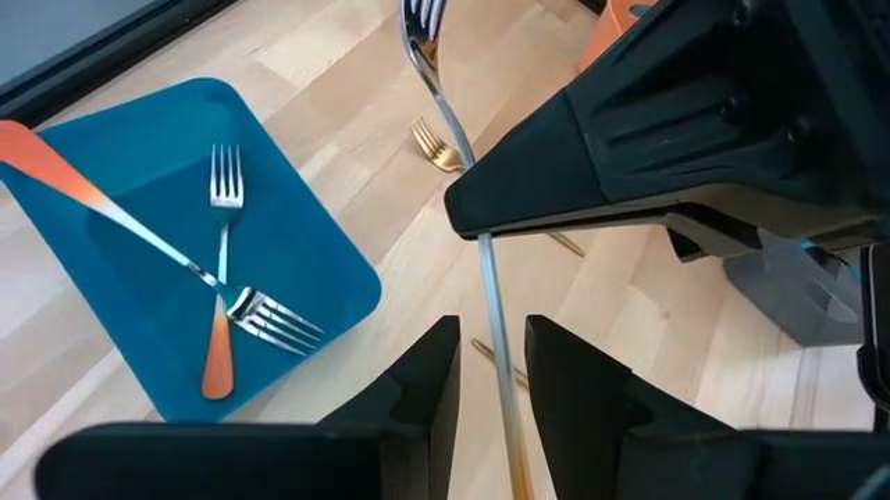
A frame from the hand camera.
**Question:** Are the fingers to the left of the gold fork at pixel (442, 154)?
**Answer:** no

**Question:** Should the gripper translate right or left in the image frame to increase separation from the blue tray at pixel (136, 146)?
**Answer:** right

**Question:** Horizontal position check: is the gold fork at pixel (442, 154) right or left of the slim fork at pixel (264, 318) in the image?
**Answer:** right

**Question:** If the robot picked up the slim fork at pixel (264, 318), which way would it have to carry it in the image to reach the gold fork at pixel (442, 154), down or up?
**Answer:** up

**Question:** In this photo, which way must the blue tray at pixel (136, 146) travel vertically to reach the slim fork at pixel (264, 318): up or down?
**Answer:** down

